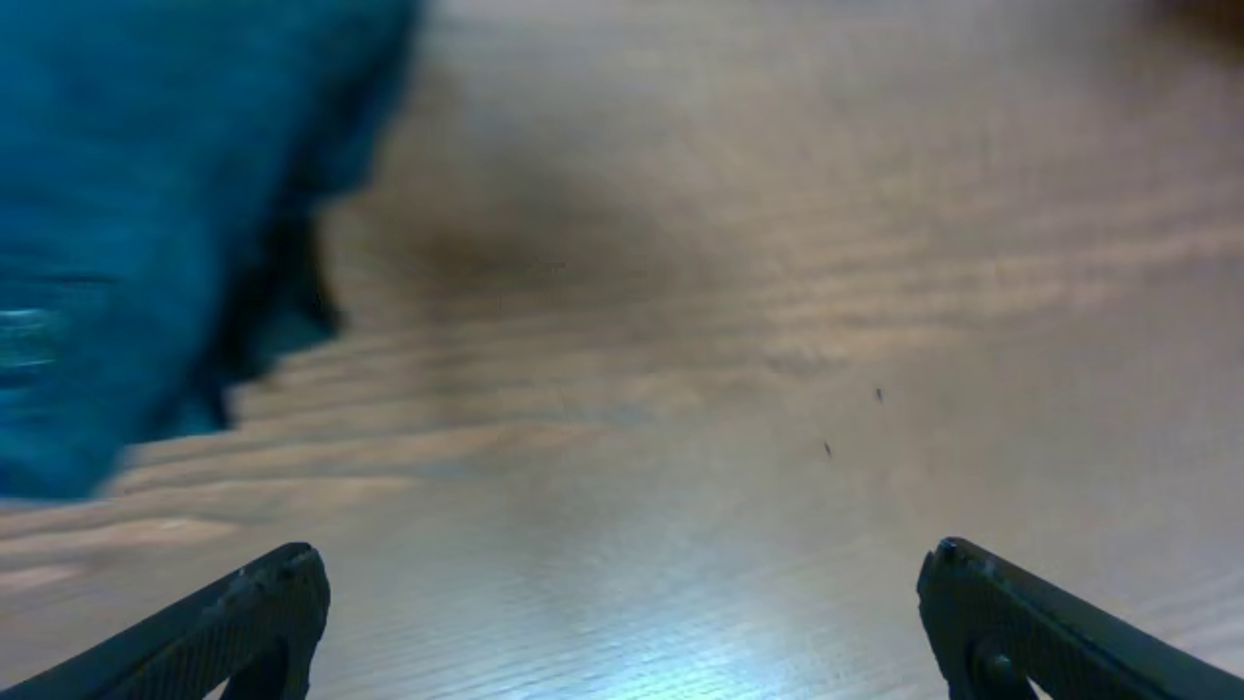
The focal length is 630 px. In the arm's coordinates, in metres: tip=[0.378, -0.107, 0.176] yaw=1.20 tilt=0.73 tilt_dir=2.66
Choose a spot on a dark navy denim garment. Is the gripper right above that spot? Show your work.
Dark navy denim garment: pixel (197, 107)
Where the gripper would land: (579, 542)
Offset right in the picture: about -0.128 m
Offset up in the picture: about 0.130 m
Picture right, in the arm's axes = (cos(yaw), sin(yaw)) = (cos(1.20), sin(1.20)) = (0.362, 0.932)
Picture up, in the arm's axes = (-sin(yaw), cos(yaw)) = (-0.932, 0.362)
Move = offset right * picture right + offset up * picture up = -0.128 * (0.362, 0.932) + 0.130 * (-0.932, 0.362) = (-0.167, -0.072) m
Goal = tip + move = (0.378, -0.107) + (-0.167, -0.072) = (0.211, -0.179) m
Length of the move = sqrt((-0.167)^2 + (-0.072)^2) = 0.182 m
Lined up (within 0.02 m)? 0.182 >= 0.02, so no
